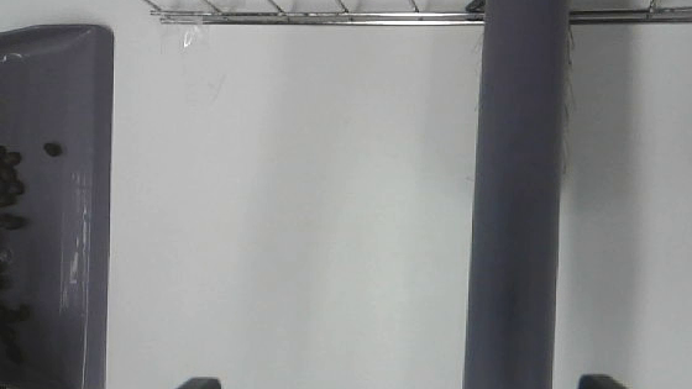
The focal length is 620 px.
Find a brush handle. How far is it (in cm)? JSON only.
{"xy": [514, 294], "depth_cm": 18.9}
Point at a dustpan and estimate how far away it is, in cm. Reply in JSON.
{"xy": [63, 169], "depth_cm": 37.6}
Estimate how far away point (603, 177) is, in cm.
29.8
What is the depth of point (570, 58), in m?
0.30
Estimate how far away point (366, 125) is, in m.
0.33
